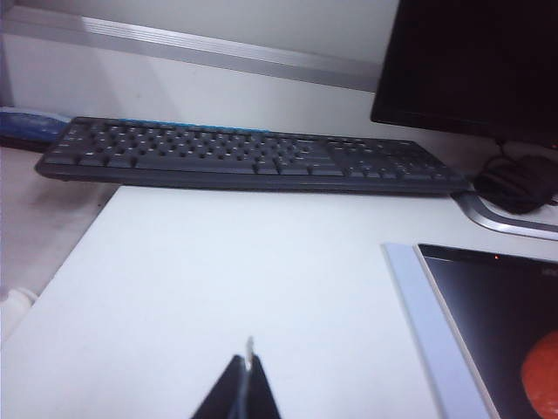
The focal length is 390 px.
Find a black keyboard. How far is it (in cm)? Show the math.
Pixel: (245, 157)
Endpoints: (50, 146), (464, 177)
Apparent size = √((464 − 50)² + (177 − 146)²) = 415 px
Actual size ≈ 42.9 cm
Depth = focal length × actual size ÷ apparent size = 390 × 42.9 ÷ 415 = 40.3 cm
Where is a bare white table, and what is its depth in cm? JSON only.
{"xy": [219, 279], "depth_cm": 27.5}
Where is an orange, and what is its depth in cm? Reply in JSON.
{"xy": [542, 376], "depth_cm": 24.0}
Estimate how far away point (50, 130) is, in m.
0.506
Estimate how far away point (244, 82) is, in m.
0.556
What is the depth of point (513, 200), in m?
0.444
